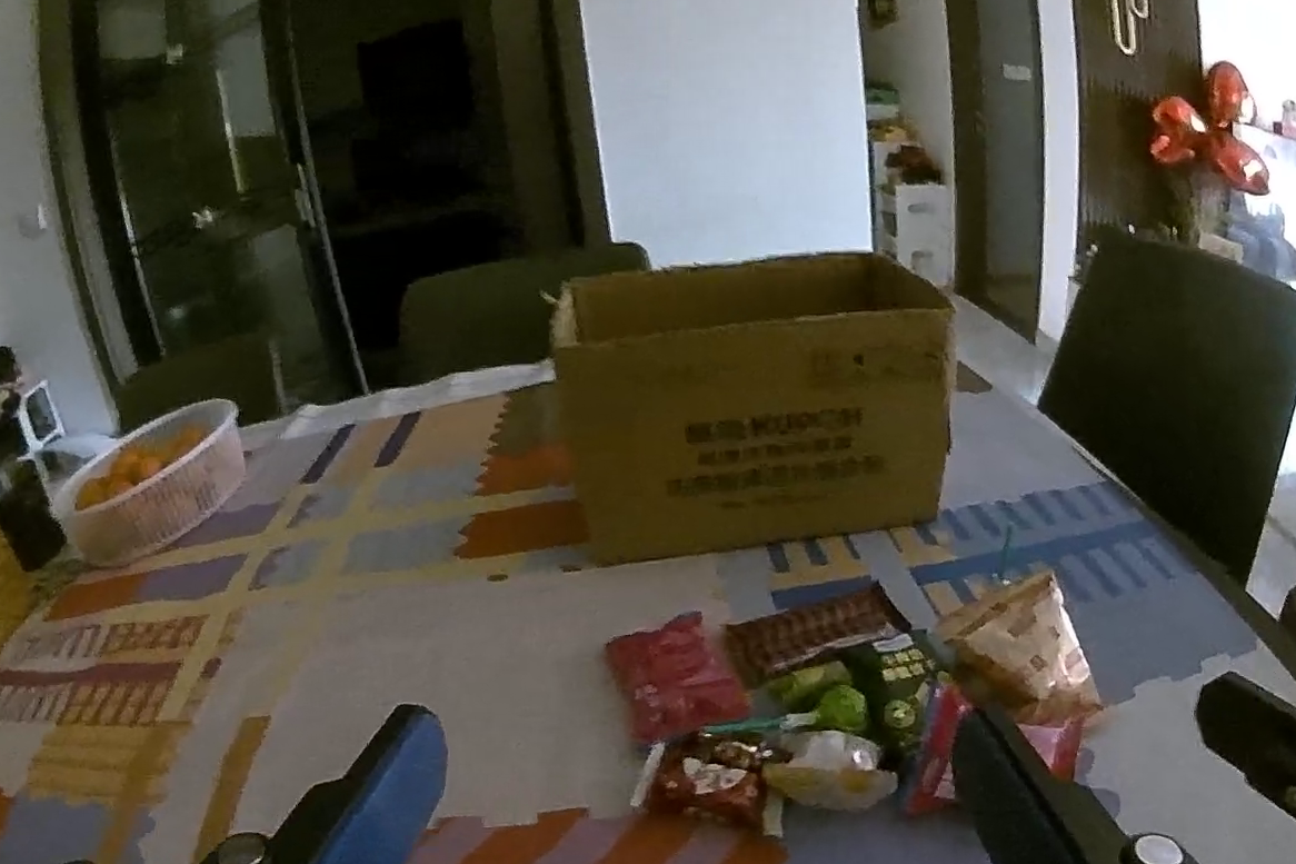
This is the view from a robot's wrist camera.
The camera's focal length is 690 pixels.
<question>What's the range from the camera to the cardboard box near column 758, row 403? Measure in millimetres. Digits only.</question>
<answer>379</answer>
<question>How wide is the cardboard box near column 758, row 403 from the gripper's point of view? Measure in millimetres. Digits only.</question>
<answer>227</answer>
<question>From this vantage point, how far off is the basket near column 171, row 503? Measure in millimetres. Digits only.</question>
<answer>530</answer>
